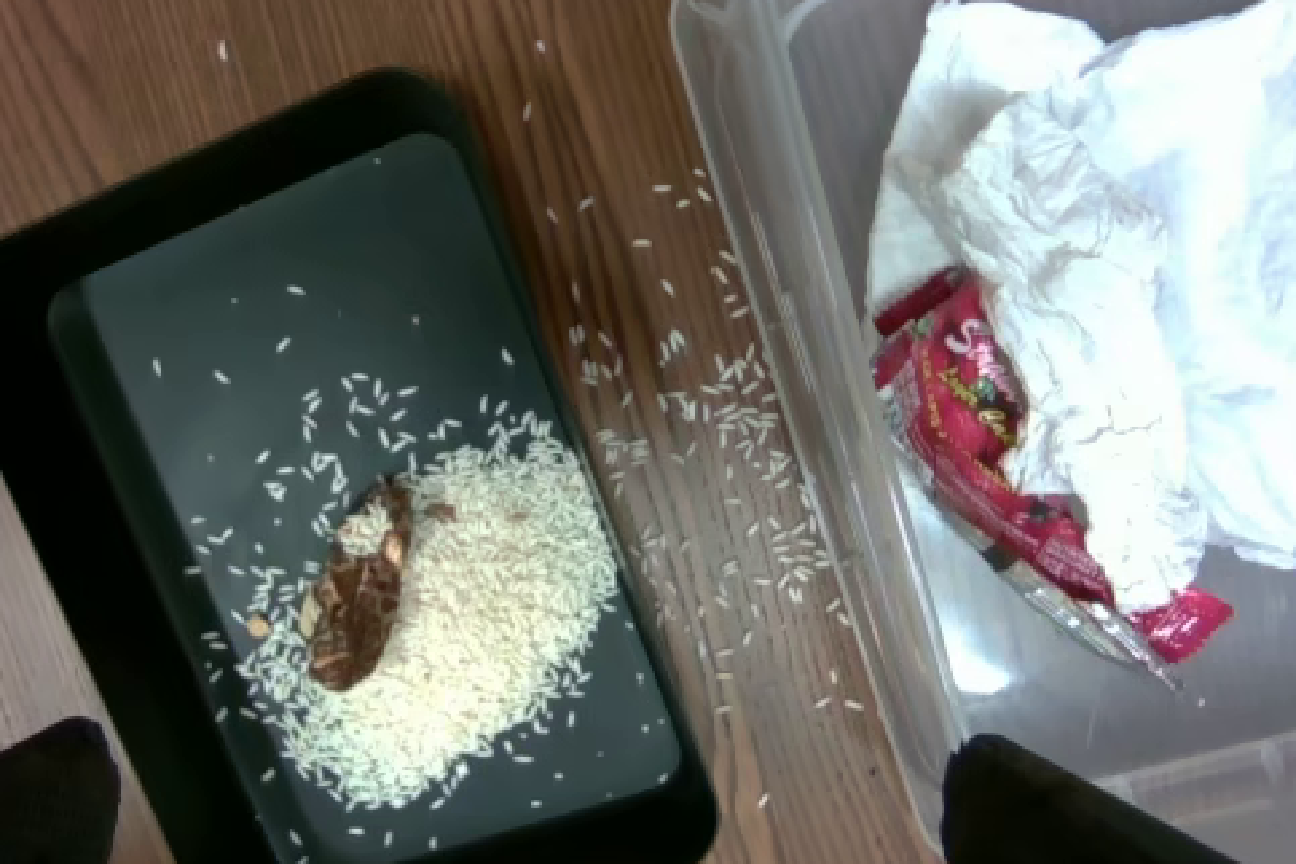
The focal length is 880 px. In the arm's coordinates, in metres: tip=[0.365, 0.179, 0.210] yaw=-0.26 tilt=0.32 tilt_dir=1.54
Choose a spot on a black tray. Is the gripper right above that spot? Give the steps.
Black tray: at (205, 234)
Spot straight below the gripper: (580, 474)
Offset right in the image ≈ -0.131 m
Offset up in the image ≈ 0.082 m
Image right, in the arm's axes = (cos(yaw), sin(yaw)) = (cos(-0.26), sin(-0.26)) = (0.966, -0.257)
Image up, in the arm's axes = (-sin(yaw), cos(yaw)) = (0.257, 0.966)
Move = offset right * image right + offset up * image up = -0.131 * (0.966, -0.257) + 0.082 * (0.257, 0.966) = (-0.105, 0.113) m
Target = tip + move = (0.365, 0.179) + (-0.105, 0.113) = (0.260, 0.292) m
Length of the move = sqrt((-0.105)^2 + 0.113^2) = 0.154 m
Lined up (within 0.02 m)? 0.154 >= 0.02, so no
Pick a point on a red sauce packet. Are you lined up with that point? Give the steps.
Red sauce packet: at (945, 379)
Spot straight below the gripper: (580, 474)
Offset right in the image ≈ 0.111 m
Offset up in the image ≈ 0.036 m
Image right, in the arm's axes = (cos(yaw), sin(yaw)) = (cos(-0.26), sin(-0.26)) = (0.966, -0.257)
Image up, in the arm's axes = (-sin(yaw), cos(yaw)) = (0.257, 0.966)
Move = offset right * image right + offset up * image up = 0.111 * (0.966, -0.257) + 0.036 * (0.257, 0.966) = (0.116, 0.006) m
Target = tip + move = (0.365, 0.179) + (0.116, 0.006) = (0.481, 0.185) m
Length of the move = sqrt(0.116^2 + 0.006^2) = 0.116 m
Lined up (within 0.02 m)? 0.116 >= 0.02, so no
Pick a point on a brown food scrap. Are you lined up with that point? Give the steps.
Brown food scrap: at (355, 594)
Spot straight below the gripper: (580, 474)
Offset right in the image ≈ -0.075 m
Offset up in the image ≈ -0.038 m
Image right, in the arm's axes = (cos(yaw), sin(yaw)) = (cos(-0.26), sin(-0.26)) = (0.966, -0.257)
Image up, in the arm's axes = (-sin(yaw), cos(yaw)) = (0.257, 0.966)
Move = offset right * image right + offset up * image up = -0.075 * (0.966, -0.257) + (-0.038) * (0.257, 0.966) = (-0.082, -0.017) m
Target = tip + move = (0.365, 0.179) + (-0.082, -0.017) = (0.283, 0.162) m
Length of the move = sqrt((-0.082)^2 + (-0.017)^2) = 0.084 m
Lined up (within 0.02 m)? 0.084 >= 0.02, so no
